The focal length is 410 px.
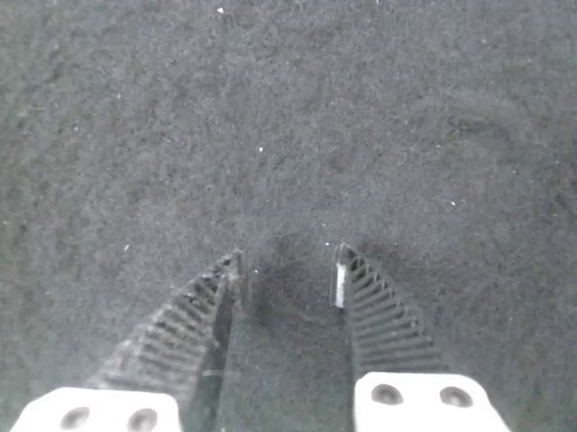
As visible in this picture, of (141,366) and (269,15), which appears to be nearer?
(141,366)

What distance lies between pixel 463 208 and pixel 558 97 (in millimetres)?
48

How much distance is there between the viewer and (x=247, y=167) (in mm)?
132

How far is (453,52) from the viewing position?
133 millimetres

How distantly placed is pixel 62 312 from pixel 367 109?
117 mm

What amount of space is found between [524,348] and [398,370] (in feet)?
0.234

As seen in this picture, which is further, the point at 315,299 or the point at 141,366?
the point at 315,299

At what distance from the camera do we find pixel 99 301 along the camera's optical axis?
0.131m

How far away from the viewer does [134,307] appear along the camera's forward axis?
0.429 feet

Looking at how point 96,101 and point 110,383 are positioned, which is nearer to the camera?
point 110,383

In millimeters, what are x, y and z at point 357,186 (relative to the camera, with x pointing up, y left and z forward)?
(7, -24, 132)

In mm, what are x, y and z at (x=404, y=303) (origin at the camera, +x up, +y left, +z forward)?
(-23, -30, 102)

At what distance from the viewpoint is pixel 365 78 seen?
0.133 metres

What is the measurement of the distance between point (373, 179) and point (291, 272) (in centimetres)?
4.0

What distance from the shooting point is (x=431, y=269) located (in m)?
0.131

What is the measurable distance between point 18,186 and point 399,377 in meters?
0.125

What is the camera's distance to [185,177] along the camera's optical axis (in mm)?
132

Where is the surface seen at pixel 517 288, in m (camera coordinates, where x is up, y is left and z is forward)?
(-0.025, -0.075, 0.131)

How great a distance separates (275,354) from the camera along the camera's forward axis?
130 mm

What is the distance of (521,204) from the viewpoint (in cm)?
13.2

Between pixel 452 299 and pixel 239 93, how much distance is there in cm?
9.5
